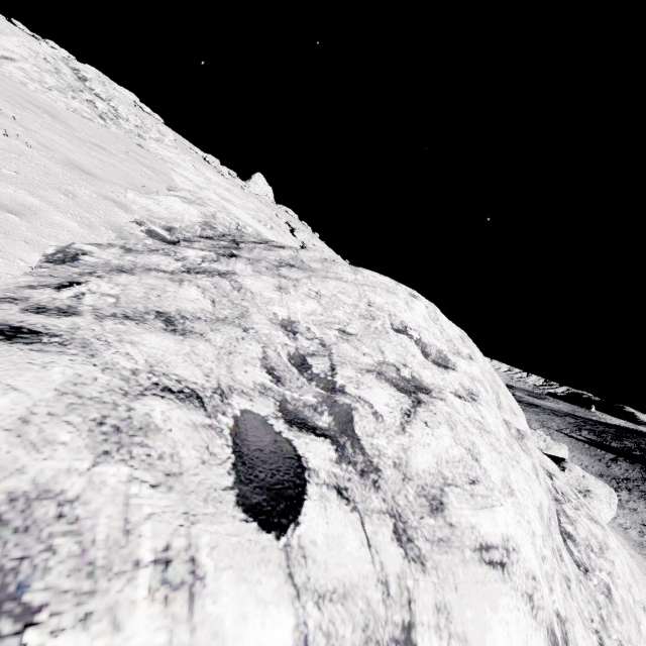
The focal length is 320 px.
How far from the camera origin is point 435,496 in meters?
3.23

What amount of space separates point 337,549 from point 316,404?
1.35 meters

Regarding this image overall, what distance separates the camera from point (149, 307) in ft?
10.4

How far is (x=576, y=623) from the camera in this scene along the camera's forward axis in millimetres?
3912

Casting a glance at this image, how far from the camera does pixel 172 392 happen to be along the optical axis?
2379mm

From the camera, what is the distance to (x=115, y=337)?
100 inches

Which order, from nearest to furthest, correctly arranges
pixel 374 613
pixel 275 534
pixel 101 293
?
pixel 275 534 < pixel 374 613 < pixel 101 293

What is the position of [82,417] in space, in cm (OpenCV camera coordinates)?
(-136, 53, 182)

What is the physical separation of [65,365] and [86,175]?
553cm

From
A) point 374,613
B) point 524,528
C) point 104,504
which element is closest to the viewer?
point 104,504

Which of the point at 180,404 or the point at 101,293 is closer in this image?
the point at 180,404

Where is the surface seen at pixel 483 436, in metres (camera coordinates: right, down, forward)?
(2.16, 1.52, 4.33)

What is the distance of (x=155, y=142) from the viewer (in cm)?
1430

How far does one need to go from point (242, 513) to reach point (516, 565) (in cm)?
289

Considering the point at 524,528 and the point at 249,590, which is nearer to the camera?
the point at 249,590

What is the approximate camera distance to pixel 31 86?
955cm

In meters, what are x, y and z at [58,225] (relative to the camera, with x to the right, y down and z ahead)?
(-3.23, -1.19, 3.94)

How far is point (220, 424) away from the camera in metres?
2.50

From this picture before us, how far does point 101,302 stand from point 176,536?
84.3 inches

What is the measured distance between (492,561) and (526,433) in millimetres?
3887

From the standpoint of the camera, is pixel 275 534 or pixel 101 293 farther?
pixel 101 293

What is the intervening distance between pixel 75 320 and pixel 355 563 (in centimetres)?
278

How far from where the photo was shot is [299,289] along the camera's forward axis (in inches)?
194
